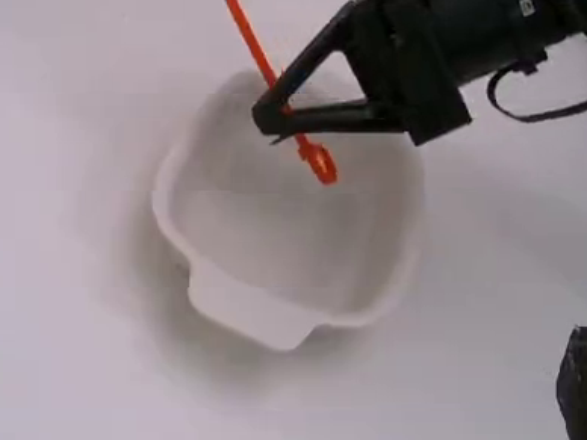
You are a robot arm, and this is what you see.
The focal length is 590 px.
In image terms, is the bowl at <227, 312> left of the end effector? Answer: yes
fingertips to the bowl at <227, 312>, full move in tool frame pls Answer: left by 1.9 centimetres; down by 10.8 centimetres; forward by 13.3 centimetres
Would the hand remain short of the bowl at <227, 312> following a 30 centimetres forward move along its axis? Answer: no
